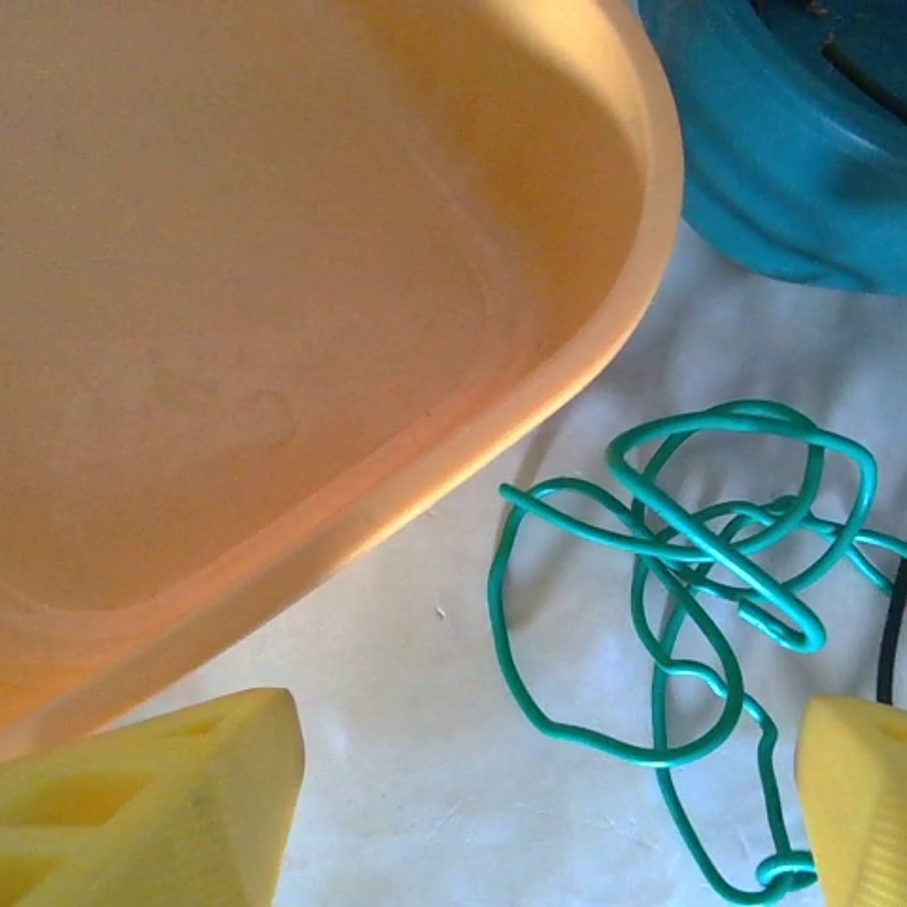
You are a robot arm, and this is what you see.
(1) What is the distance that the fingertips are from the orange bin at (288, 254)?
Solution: roughly 0.119 m
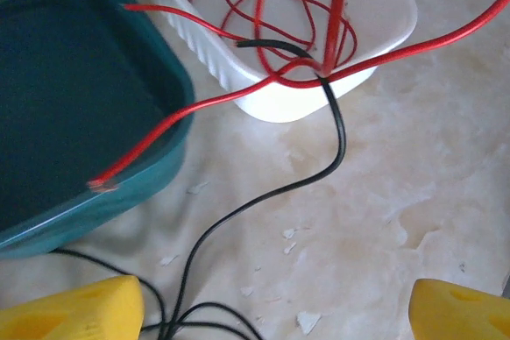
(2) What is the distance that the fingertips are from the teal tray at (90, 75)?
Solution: roughly 0.249 m
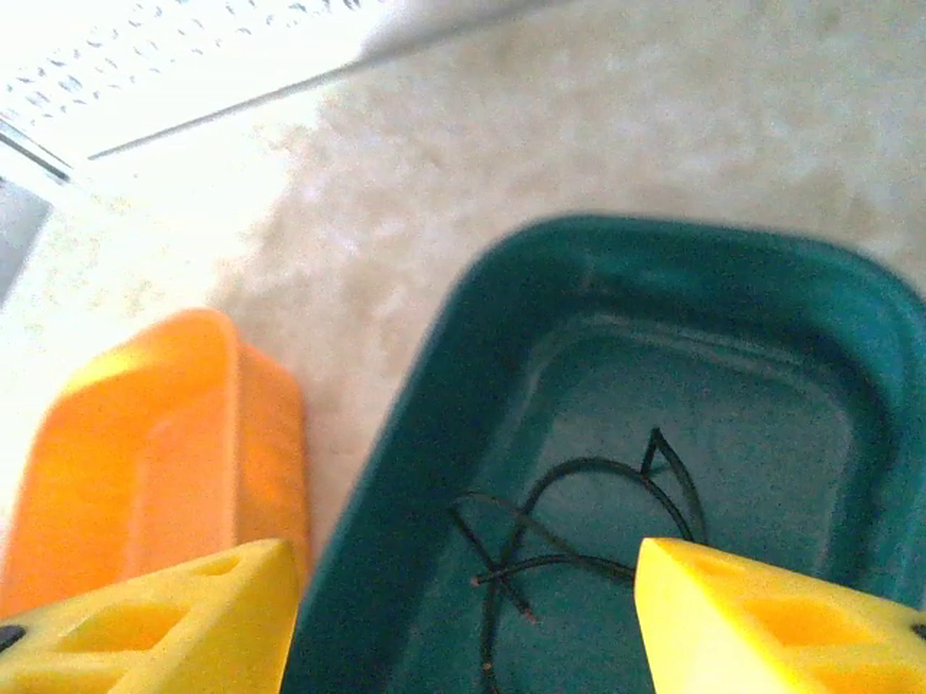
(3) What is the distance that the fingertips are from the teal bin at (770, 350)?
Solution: roughly 0.176 m
